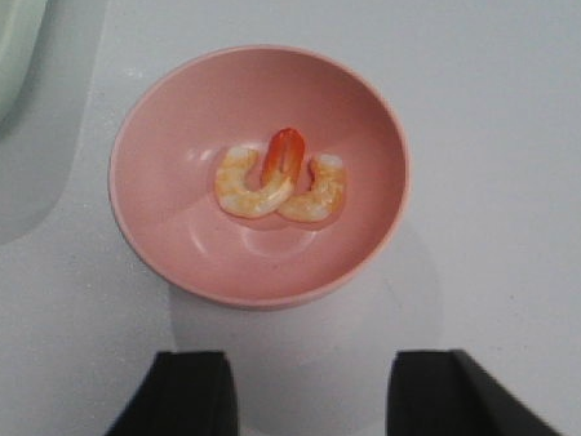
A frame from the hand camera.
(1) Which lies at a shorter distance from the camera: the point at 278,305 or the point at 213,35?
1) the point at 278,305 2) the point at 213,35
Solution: 1
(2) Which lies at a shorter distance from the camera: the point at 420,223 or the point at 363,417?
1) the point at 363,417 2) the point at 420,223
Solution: 1
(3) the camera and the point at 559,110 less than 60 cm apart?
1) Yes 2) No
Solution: 1
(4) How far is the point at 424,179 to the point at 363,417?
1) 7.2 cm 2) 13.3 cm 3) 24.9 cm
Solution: 2
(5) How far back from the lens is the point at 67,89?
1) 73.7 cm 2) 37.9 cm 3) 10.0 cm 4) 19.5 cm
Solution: 2
